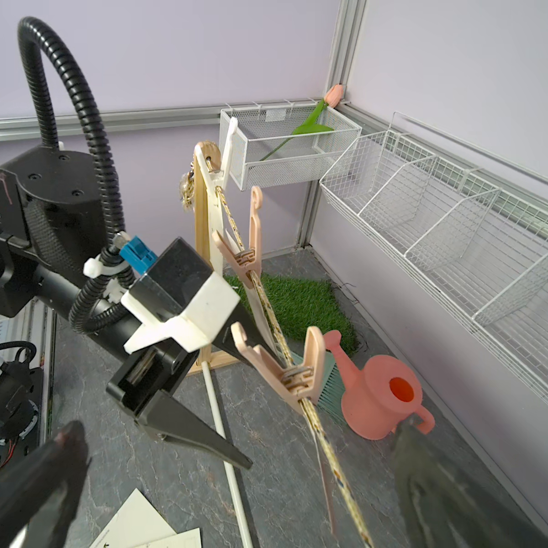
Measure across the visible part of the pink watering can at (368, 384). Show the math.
Real span ≈ 11.7 cm
Edges: (344, 391), (413, 373)
Apparent span = √((413 - 344)² + (391 - 373)²) = 71 px
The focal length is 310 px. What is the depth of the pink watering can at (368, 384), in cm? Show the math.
Distance from the camera = focal length × real span / apparent span = 310 × 11.7 / 71 = 51.1 cm
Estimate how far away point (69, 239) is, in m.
0.178
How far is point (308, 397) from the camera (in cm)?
16.4
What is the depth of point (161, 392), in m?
0.188
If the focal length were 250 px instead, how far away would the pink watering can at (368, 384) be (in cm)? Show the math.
Distance from the camera = focal length × real span / apparent span = 250 × 11.7 / 71 = 41.2 cm
